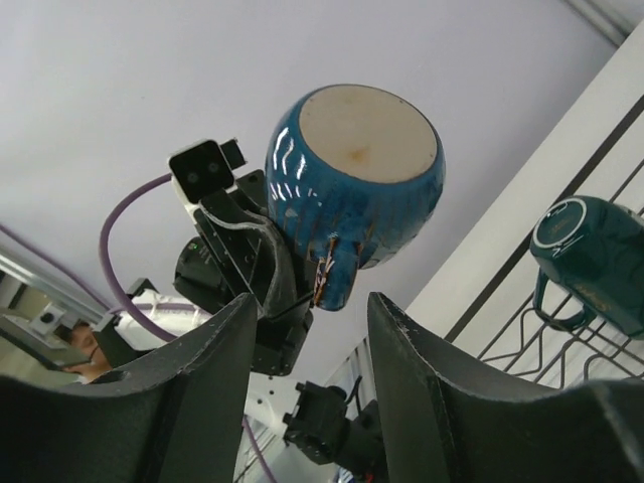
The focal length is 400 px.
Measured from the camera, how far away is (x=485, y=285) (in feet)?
1.936

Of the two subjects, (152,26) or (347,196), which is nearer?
(347,196)

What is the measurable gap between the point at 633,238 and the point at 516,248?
28.2 cm

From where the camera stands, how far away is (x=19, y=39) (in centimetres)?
70.9

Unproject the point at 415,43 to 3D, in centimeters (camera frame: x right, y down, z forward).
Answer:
(16.6, -35.8, 69.7)

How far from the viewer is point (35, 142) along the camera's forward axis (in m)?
0.761

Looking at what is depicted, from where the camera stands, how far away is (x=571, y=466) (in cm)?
3.7

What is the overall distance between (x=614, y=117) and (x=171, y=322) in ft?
2.135

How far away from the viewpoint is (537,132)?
2.412 feet

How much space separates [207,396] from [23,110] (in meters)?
0.906

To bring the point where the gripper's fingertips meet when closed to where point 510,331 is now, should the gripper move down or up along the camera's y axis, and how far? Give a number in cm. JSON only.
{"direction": "down", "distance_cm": 8.7}

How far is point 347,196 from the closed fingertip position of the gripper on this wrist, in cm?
4.4

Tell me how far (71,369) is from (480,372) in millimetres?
901

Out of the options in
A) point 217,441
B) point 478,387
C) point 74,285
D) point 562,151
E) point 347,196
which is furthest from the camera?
point 74,285

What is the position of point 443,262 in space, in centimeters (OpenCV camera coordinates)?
(25.0, 3.6, 81.1)

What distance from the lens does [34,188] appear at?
0.787 metres

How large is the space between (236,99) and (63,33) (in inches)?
12.94

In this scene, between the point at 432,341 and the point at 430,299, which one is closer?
the point at 432,341

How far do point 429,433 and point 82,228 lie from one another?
90.3 centimetres

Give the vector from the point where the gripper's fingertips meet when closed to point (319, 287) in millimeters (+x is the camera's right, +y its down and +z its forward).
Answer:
(3, -1, 28)

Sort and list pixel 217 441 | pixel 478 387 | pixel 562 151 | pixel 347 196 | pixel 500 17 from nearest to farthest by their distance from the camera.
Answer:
1. pixel 478 387
2. pixel 217 441
3. pixel 347 196
4. pixel 562 151
5. pixel 500 17

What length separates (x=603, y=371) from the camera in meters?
0.354

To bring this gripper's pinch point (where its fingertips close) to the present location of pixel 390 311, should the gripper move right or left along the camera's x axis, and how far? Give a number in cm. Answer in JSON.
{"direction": "right", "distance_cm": 2.4}

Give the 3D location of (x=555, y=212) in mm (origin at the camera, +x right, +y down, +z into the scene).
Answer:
(194, -26, 324)

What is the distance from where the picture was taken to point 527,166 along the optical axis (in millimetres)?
680

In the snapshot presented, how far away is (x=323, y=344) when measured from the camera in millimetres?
877

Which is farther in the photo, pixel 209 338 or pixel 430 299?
pixel 430 299
